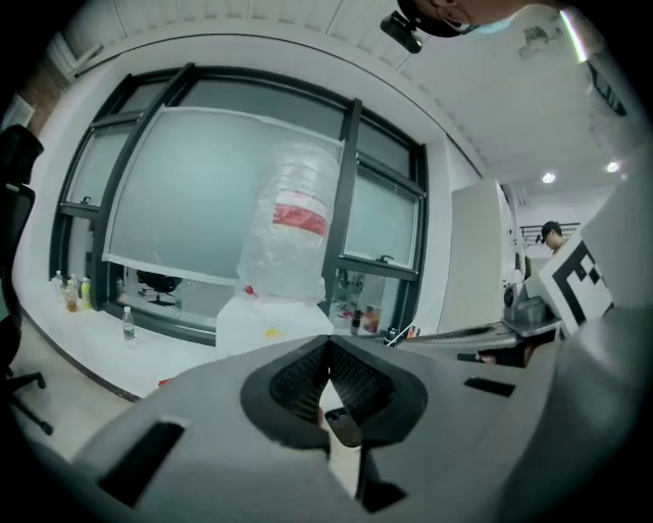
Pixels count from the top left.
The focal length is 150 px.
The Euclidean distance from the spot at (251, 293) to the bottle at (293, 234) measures 203 mm.
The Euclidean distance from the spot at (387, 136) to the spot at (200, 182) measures 1760 mm.
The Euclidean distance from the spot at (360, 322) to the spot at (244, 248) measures 1158 mm.
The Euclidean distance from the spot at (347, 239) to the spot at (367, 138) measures 1064 mm.
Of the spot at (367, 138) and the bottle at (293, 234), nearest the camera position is the bottle at (293, 234).
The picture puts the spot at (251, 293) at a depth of 401 mm.
